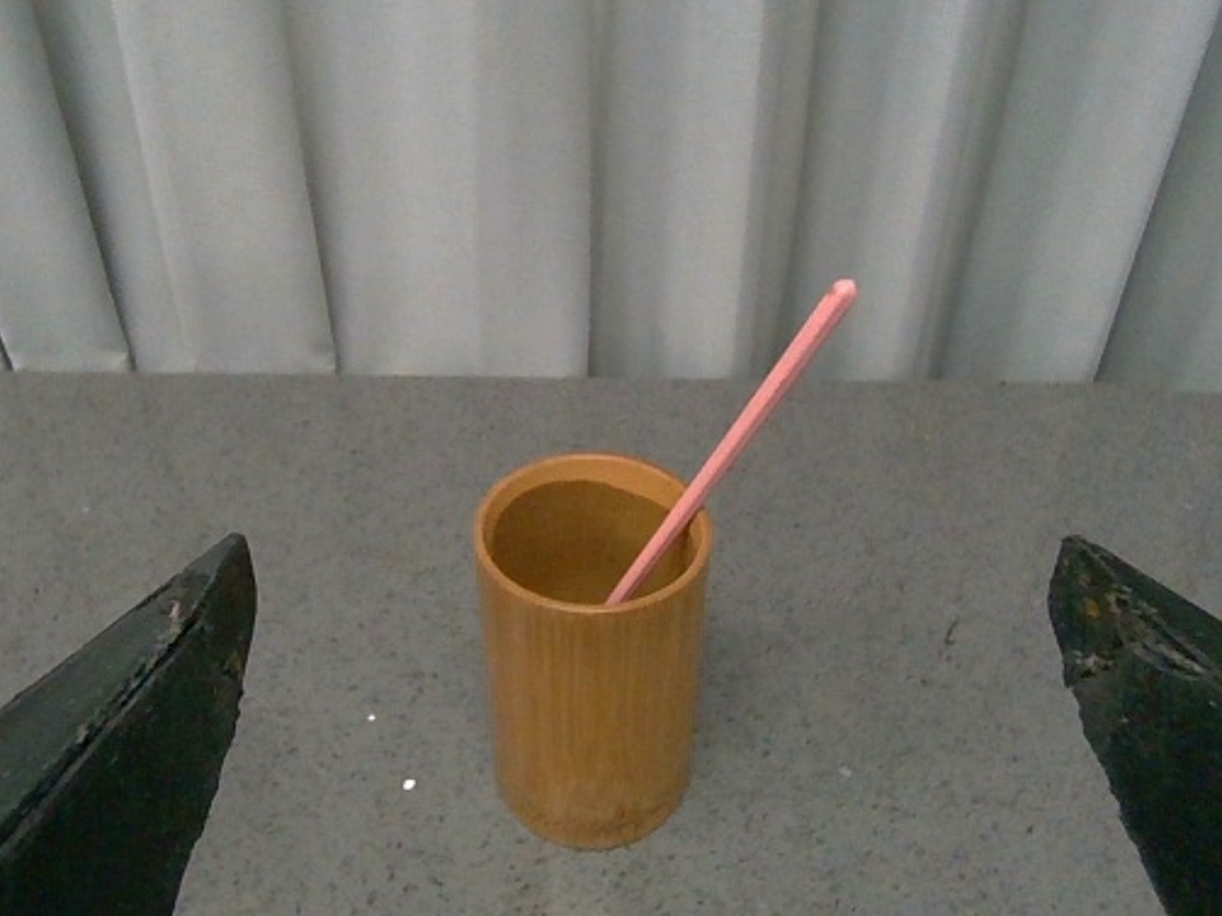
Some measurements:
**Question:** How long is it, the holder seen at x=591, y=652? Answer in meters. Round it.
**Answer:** about 0.15 m

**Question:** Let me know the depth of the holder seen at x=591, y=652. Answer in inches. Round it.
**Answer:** about 12 in

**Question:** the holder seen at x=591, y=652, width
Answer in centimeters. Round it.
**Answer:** about 7 cm

